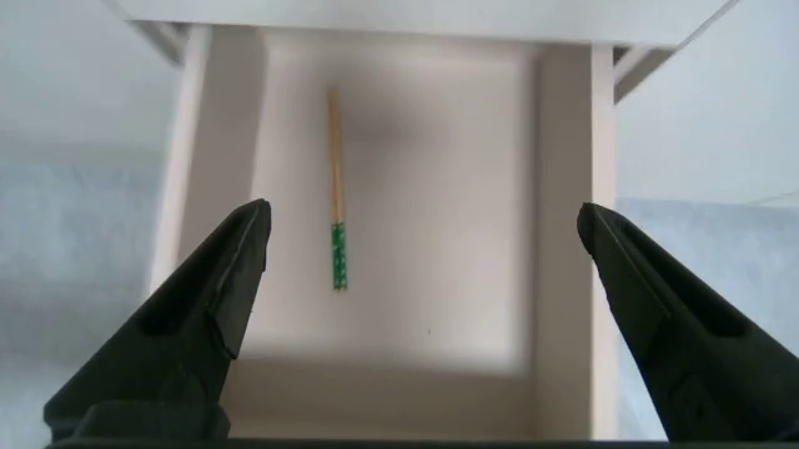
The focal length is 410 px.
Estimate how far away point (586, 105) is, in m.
0.324
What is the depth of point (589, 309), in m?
0.308
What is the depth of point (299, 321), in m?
0.447
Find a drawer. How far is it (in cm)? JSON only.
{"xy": [187, 187], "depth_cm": 32.9}
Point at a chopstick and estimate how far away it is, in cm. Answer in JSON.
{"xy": [335, 205], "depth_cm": 45.9}
